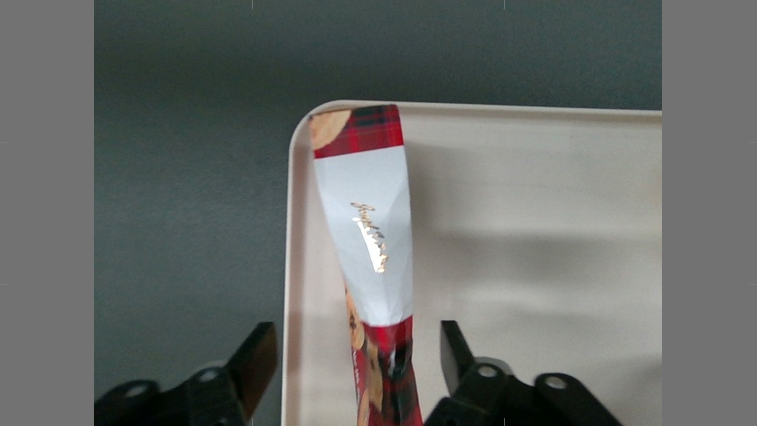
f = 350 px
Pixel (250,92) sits 23.1 centimeters from the camera.
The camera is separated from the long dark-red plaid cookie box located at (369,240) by 13.7 centimeters.
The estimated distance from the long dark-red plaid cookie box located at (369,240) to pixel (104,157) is 21.1 centimeters.
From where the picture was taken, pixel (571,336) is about 22.6 centimeters away.
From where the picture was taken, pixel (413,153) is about 22.5 centimeters away.
